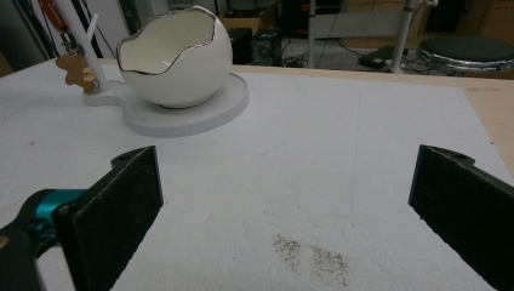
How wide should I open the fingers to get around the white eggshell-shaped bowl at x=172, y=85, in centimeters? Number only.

12.5

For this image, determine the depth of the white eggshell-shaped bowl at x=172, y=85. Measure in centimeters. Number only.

28.2

